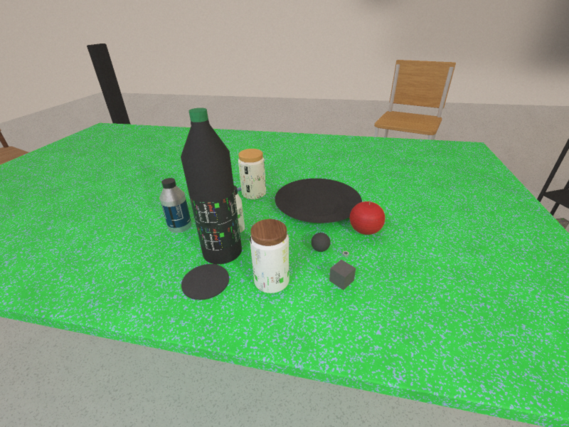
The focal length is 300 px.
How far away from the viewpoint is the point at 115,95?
7.722ft

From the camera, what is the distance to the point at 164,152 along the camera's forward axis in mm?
1172

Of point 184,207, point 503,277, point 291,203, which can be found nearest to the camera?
point 503,277

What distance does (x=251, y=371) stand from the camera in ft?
3.863

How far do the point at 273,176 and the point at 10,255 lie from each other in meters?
0.695

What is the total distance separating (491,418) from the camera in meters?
1.027

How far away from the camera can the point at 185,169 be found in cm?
53.1

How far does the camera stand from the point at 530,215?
0.768 m

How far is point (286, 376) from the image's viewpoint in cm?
115.9

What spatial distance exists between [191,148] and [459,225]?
65.1 cm

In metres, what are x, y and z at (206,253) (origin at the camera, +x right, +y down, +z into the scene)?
(-0.165, 0.085, 0.633)

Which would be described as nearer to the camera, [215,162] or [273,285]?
[215,162]

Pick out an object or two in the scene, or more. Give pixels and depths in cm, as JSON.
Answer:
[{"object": "bottle", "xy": [211, 190], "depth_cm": 54.2}, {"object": "cube", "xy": [342, 274], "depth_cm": 56.2}, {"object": "jar", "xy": [269, 255], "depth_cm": 51.2}, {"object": "plate", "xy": [317, 200], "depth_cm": 84.4}]

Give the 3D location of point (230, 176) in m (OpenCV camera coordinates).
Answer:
(-0.101, -0.069, 0.563)

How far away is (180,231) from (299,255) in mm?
303

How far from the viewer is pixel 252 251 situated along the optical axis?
0.528 metres

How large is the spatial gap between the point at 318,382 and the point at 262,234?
34.92 inches

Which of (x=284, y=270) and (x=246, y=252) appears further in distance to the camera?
(x=246, y=252)
